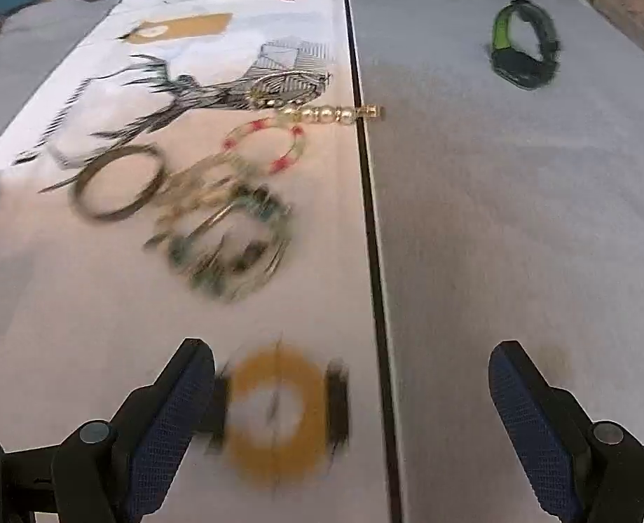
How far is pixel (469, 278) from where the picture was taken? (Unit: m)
0.192m.

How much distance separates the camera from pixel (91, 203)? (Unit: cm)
23.4cm.

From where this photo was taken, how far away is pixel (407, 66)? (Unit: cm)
31.5cm.

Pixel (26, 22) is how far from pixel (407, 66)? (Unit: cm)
61.5cm.

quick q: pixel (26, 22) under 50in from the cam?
Yes.

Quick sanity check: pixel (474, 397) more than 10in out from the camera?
No.

